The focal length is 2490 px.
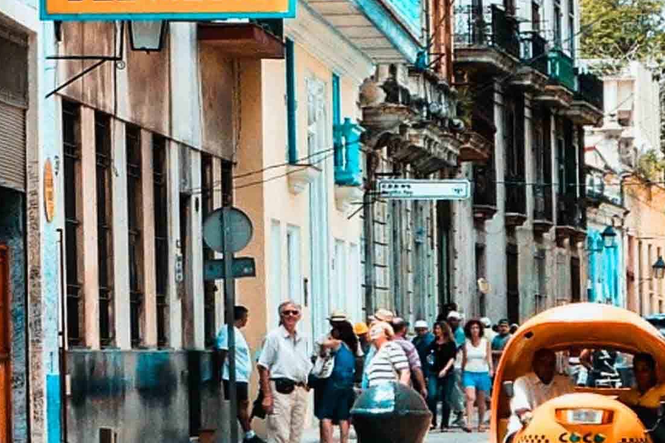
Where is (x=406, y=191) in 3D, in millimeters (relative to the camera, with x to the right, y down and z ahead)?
(1116, -458, 37551)

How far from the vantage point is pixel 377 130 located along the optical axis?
1551 inches

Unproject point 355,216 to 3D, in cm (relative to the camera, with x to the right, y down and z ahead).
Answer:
(35, -7, 3776)

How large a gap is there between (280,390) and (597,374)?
624 centimetres

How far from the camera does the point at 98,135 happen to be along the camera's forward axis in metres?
22.6

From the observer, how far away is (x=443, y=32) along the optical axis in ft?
153

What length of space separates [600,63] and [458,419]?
36630 millimetres

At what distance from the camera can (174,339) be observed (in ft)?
85.2

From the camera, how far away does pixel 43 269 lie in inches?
771

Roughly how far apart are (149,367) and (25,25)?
5711mm

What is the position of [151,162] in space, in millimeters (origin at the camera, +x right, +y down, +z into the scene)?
(-1810, -592, 24848)

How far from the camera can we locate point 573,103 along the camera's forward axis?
5886cm

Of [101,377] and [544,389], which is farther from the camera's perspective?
[101,377]

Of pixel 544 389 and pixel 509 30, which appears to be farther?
pixel 509 30

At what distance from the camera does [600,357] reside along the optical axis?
31940 millimetres

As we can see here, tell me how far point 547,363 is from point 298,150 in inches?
567

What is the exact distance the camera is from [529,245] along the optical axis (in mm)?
55170

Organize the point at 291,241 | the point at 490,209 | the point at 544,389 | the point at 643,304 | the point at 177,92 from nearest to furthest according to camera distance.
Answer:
the point at 544,389 → the point at 177,92 → the point at 291,241 → the point at 490,209 → the point at 643,304

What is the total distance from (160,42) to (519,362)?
7.08 m

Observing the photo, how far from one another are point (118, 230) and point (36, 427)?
4116mm

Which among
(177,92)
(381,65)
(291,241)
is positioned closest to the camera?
(177,92)

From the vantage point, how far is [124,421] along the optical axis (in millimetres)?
22795

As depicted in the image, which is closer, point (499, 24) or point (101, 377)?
point (101, 377)
